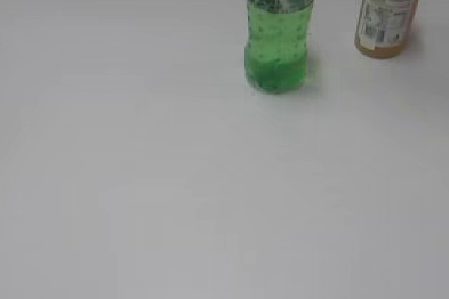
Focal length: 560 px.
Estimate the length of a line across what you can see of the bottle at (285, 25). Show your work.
Real size: about 5.5 cm
Endpoints: (248, 25), (307, 25)
Size in pixels = 307 - 248 = 59 px
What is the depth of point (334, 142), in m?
0.533
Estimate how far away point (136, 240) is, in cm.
48.1
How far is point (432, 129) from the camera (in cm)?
53.5
